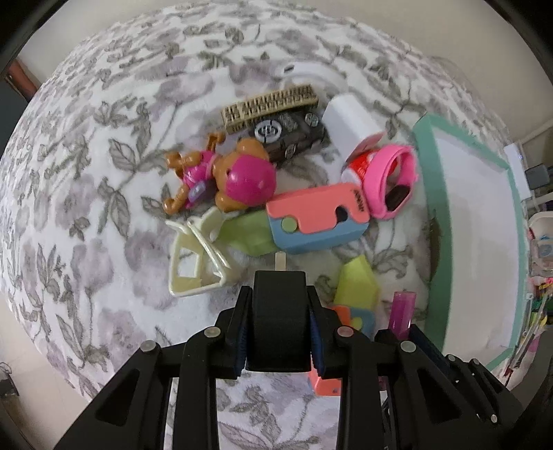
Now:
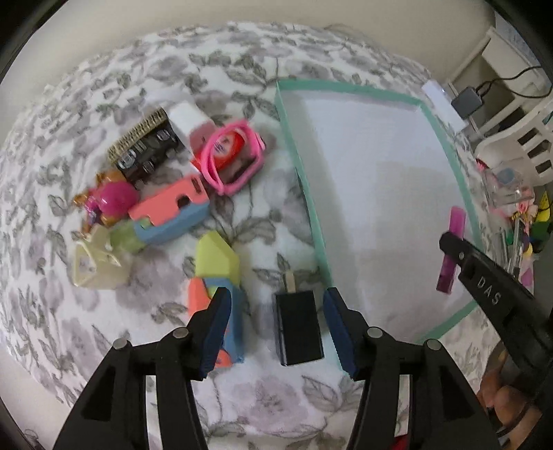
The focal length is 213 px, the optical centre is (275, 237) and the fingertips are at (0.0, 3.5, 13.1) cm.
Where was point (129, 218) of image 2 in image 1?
[261, 211]
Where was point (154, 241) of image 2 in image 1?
[293, 250]
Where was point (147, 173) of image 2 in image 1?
[284, 157]
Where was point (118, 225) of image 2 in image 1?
[238, 214]
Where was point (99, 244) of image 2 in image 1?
[206, 232]
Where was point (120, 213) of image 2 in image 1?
[252, 201]
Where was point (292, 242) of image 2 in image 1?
[416, 281]
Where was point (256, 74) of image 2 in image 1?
[391, 88]
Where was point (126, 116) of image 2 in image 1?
[246, 74]
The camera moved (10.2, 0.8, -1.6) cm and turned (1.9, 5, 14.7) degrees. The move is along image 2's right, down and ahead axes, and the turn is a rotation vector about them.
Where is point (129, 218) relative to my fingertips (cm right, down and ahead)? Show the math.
Match in image 1: (261, 211)
Lens distortion: too large to triangulate
Depth by eye ≈ 15.4 cm
Right of the camera ≈ -12.8 cm
Down from the camera ≈ -1.7 cm
Offset = (right, down, depth) - fingertips = (-12.8, -1.7, 15.4) - (0.0, 3.5, 13.1) = (-12.8, -5.2, 2.3) cm
Between the fingers? no
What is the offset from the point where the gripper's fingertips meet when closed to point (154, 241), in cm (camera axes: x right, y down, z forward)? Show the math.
Match in image 1: (293, 250)
Lens distortion: too large to triangulate
Depth by eye ≈ 15.5 cm
Right of the camera ≈ -10.0 cm
Down from the camera ≈ 0.3 cm
Offset = (right, down, depth) - fingertips = (-10.0, 0.3, 15.5) - (0.0, 3.5, 13.1) = (-10.0, -3.2, 2.4) cm
Between the fingers? no
